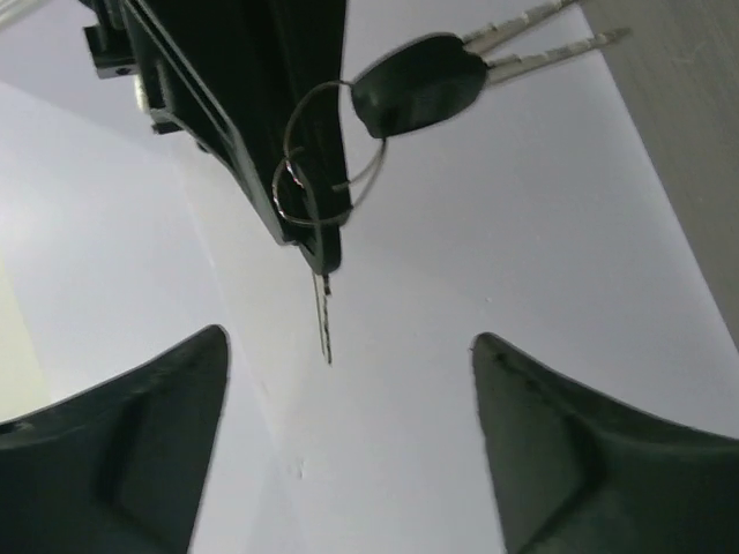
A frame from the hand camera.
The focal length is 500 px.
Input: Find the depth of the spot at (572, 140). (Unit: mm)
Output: 626 millimetres
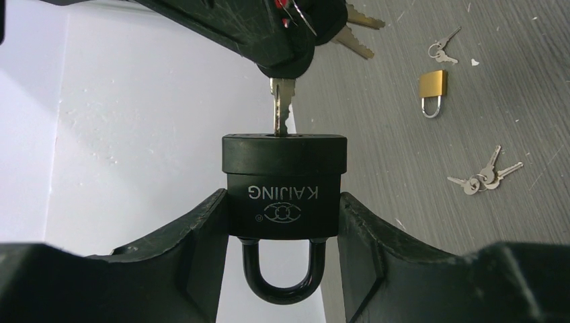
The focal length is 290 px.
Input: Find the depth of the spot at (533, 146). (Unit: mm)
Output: 274 millimetres
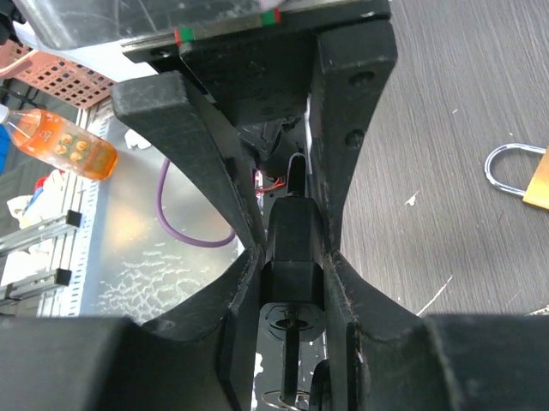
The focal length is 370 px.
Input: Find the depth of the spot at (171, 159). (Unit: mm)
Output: 131 millimetres
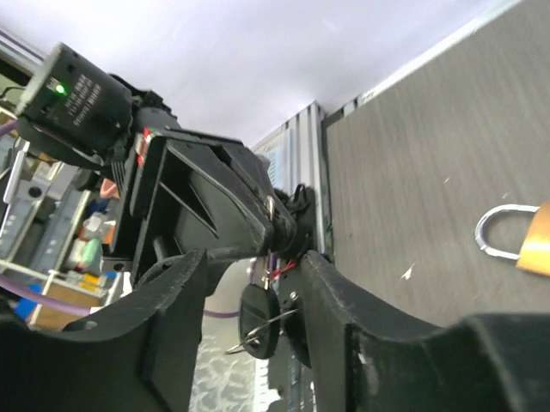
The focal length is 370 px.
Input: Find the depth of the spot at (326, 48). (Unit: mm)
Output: 655 millimetres
